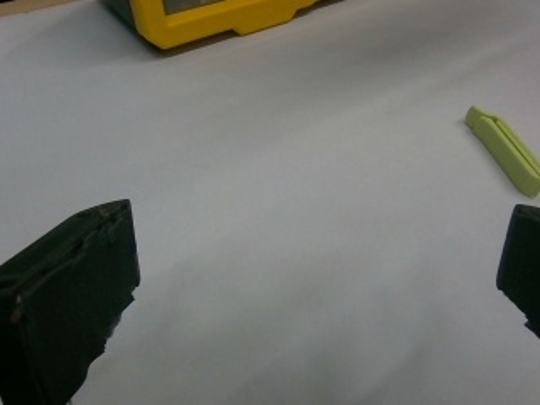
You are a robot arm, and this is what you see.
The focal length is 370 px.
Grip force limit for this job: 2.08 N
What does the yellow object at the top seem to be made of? Plastic, by the look of it
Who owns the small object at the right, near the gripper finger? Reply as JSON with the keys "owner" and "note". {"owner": null, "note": "The photo can't show who owns it."}
Is the distance from the camera to the point at <66, 284> greater than the distance to the point at <260, 71>? no
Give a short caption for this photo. Green clip on a white surface
Estimate how far the green clip located at <508, 152> lies from the point at <208, 176> in the physical scene. approximately 16.0 centimetres
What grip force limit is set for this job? 2.08 N
The green clip located at <508, 152> — depth? approximately 19.0 centimetres
How far is the point at <456, 86> from where the picture was taken? approximately 24.8 centimetres
